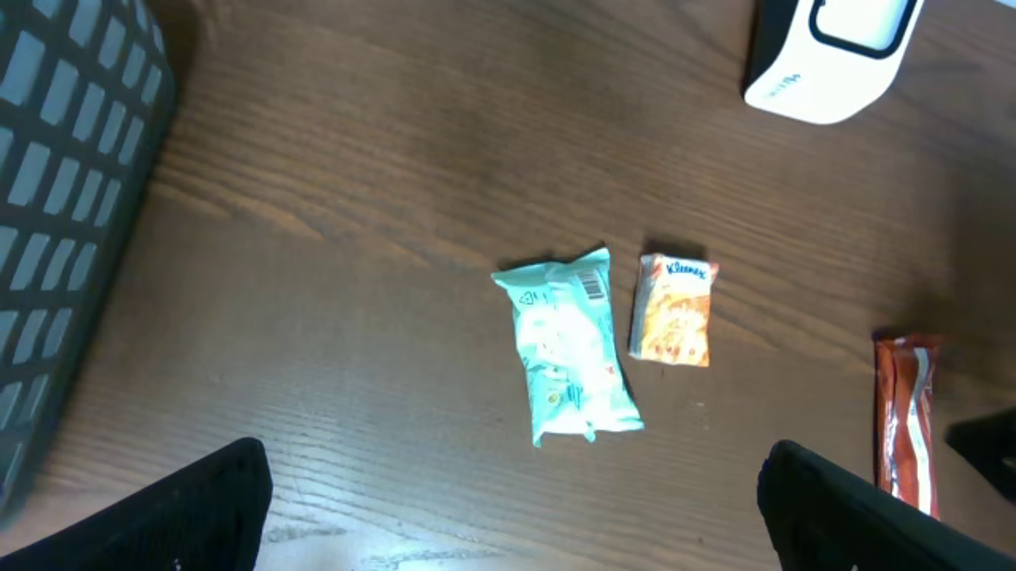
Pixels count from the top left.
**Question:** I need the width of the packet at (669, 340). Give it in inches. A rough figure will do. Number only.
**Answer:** 2

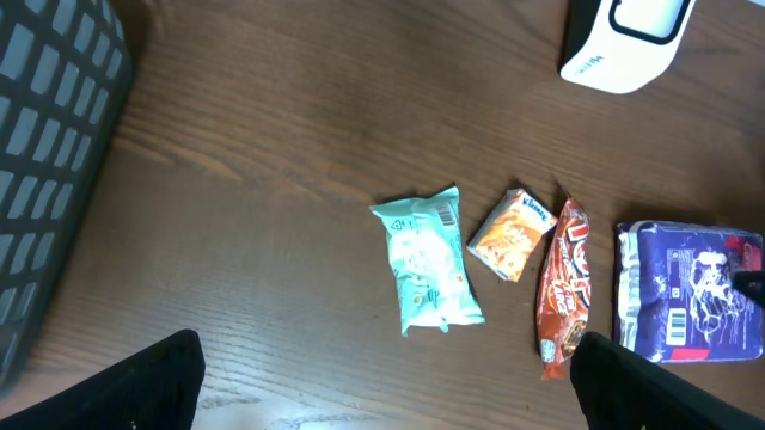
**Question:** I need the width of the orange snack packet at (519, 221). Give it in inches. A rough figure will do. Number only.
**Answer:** 2

